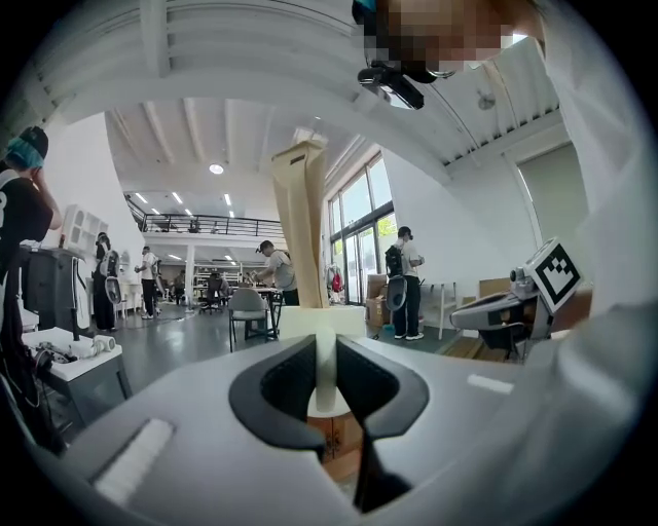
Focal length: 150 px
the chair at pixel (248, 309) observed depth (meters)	1.7
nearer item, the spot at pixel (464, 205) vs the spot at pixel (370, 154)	spot at pixel (464, 205)
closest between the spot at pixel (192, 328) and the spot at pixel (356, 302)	spot at pixel (192, 328)
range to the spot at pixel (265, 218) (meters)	6.9
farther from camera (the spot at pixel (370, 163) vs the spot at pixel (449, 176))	spot at pixel (370, 163)
